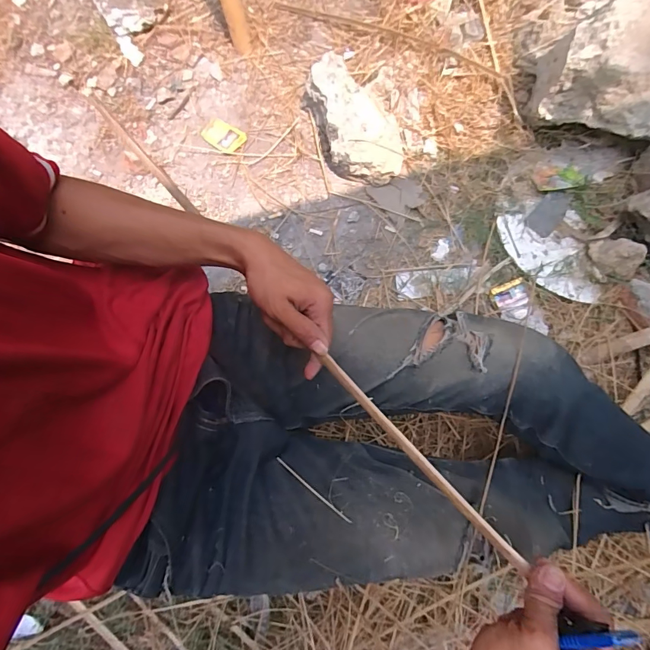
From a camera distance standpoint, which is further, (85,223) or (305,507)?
(305,507)

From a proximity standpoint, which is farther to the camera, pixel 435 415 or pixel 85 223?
pixel 435 415

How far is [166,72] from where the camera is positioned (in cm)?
102.4

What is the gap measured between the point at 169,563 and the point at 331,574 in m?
0.18

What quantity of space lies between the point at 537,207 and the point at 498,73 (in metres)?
0.35

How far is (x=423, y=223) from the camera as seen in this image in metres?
0.92

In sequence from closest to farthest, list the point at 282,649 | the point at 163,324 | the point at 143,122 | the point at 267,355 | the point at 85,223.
the point at 85,223
the point at 163,324
the point at 267,355
the point at 282,649
the point at 143,122

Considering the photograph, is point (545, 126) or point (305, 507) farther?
point (545, 126)

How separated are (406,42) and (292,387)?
0.96 m

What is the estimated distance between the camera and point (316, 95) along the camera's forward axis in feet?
2.95

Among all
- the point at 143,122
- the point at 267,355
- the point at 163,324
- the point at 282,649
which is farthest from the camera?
the point at 143,122

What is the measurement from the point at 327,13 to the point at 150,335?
102.4cm

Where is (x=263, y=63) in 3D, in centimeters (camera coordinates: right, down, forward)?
(-15.4, -65.1, 101.6)

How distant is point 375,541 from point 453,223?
67.5 cm

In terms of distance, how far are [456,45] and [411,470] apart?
38.75 inches

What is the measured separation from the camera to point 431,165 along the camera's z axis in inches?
37.31

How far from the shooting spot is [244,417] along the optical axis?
478 mm

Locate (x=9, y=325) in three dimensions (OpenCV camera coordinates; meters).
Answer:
(-0.225, 0.000, 0.291)

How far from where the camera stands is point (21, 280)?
30.2 centimetres

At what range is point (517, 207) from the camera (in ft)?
2.93

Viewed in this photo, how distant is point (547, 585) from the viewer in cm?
30.3

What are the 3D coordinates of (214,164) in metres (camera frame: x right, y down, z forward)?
(-0.262, -0.380, 0.969)

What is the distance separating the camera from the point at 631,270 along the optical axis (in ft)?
2.65
